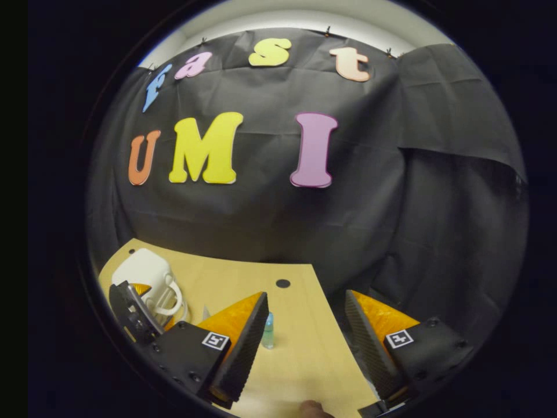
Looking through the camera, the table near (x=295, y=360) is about 32.5 centimeters away.
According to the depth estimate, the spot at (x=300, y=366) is 30.4 centimeters from the camera.
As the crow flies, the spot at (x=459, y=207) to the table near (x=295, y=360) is 78.2 centimeters.
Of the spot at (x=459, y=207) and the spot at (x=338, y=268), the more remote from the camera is the spot at (x=338, y=268).
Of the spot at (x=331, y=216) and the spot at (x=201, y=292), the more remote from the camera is the spot at (x=331, y=216).
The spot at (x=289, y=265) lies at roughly 78.9 centimeters from the camera.
